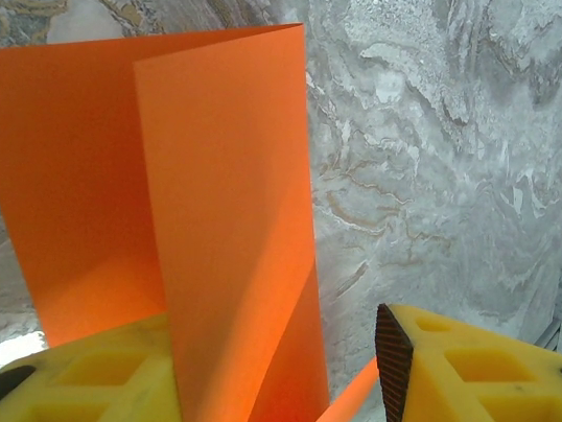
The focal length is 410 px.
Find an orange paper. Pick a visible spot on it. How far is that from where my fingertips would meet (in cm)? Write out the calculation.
Where the fingertips would meet: at (296, 327), depth ≈ 9.3 cm
Orange paper: at (100, 193), depth ≈ 10.3 cm
Forward = object depth - fingertip depth = 10.3 - 9.3 = 1.0 cm
Right of the fingertips ≈ -4.9 cm
Down from the fingertips ≈ -3.0 cm
Total distance = √(forward² + right² + down²) = √(1.0² + (-4.9)² + (-3.0)²) = 5.8 cm
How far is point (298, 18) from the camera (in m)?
0.145
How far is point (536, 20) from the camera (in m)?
0.324
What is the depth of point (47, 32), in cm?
9.3
